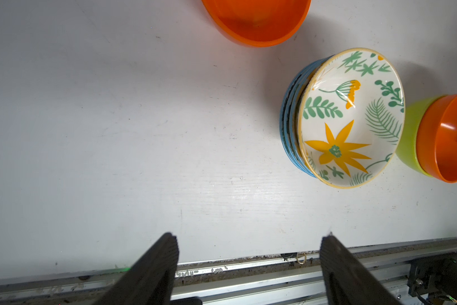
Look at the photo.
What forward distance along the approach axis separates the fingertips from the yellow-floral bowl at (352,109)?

14.7cm

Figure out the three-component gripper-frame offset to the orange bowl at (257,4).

right 0.7cm, up 11.6cm and forward 19.0cm

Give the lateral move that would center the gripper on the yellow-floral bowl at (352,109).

right 11.8cm

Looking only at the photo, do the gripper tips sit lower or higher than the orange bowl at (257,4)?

lower

